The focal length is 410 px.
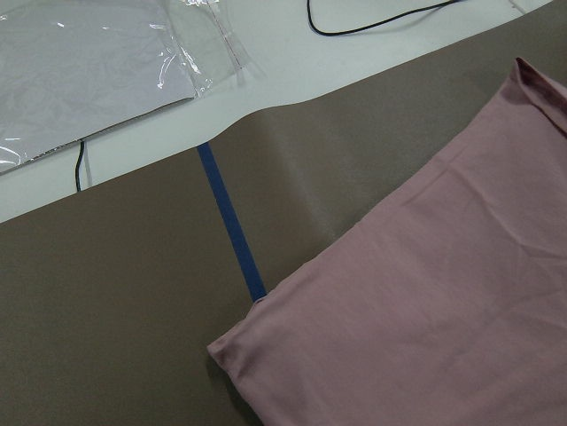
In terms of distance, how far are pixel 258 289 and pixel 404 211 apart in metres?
0.112

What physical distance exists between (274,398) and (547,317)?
16.5cm

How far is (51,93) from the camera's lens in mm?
532

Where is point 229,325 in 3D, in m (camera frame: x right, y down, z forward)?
(-0.034, 0.070, 0.262)

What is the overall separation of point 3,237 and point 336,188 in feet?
0.841

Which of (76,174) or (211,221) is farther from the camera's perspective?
(76,174)

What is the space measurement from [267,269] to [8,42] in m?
0.576

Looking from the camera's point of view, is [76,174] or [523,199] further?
[76,174]

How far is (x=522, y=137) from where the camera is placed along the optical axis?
296 mm

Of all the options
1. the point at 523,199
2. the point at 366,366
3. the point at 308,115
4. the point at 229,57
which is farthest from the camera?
the point at 229,57

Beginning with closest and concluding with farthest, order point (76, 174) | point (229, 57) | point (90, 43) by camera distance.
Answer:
point (76, 174)
point (229, 57)
point (90, 43)

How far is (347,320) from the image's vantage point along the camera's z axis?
253 mm

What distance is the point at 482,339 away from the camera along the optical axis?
238mm

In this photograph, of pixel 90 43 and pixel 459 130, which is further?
pixel 90 43

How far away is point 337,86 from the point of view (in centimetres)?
48.0

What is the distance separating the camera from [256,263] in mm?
279

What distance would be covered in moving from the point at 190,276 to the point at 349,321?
0.110 m

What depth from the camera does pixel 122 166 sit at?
18.31 inches

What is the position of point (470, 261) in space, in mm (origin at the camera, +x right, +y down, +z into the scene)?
(118, 29, 259)

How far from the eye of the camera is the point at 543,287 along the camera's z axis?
24.6cm

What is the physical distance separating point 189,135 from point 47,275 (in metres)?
0.232

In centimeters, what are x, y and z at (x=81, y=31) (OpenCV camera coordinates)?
(-28.6, -26.0, 58.2)

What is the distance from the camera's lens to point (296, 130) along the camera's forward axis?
325 millimetres
